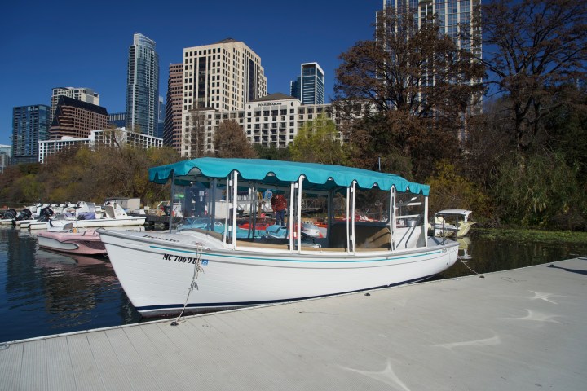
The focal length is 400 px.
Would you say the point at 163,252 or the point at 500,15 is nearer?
the point at 163,252

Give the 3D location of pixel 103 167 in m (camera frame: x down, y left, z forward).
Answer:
(-3.06, 20.64, 43.38)

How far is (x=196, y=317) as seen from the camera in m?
6.55

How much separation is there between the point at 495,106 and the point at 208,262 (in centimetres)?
4814

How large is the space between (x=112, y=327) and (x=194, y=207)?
10.1 feet

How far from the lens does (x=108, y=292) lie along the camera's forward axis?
11.0 meters

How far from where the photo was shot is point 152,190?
151 feet

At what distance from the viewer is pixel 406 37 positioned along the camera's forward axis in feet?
109

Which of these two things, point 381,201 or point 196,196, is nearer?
point 196,196

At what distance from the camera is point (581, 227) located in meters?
27.2

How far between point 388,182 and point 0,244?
22025 mm

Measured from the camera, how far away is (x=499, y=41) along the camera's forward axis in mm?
32562

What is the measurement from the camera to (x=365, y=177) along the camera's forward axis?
28.8 ft

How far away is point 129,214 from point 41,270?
19852mm

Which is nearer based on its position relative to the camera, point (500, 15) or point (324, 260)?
point (324, 260)

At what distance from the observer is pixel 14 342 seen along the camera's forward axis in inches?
207

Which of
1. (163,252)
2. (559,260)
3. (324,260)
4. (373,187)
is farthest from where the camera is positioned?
(559,260)

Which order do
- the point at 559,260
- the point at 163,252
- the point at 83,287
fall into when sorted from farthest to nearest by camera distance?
the point at 559,260 > the point at 83,287 > the point at 163,252

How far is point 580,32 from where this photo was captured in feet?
96.0

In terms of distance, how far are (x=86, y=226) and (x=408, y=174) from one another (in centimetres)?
2254

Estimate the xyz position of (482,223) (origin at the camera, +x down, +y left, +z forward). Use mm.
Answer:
(2121, -14230, 30031)

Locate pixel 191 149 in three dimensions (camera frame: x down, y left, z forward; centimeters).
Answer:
(-685, 1510, 5925)

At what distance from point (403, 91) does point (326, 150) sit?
15.0 meters
